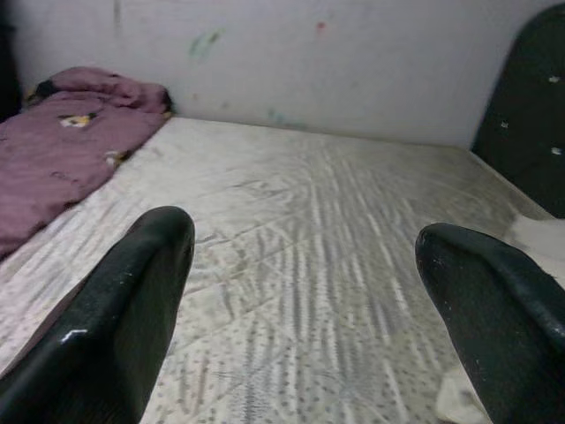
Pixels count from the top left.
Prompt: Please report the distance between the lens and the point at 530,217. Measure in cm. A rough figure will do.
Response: The point at 530,217 sits about 103 centimeters away.

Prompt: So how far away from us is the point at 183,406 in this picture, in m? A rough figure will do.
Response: The point at 183,406 sits about 0.45 meters away.

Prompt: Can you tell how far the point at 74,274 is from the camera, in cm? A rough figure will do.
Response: 63 centimeters, roughly.

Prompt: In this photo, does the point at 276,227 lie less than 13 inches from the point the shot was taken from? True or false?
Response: False.

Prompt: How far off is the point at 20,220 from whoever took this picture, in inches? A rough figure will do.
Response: Roughly 28 inches.

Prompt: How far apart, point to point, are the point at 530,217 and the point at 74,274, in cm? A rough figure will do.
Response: Just about 116 centimeters.

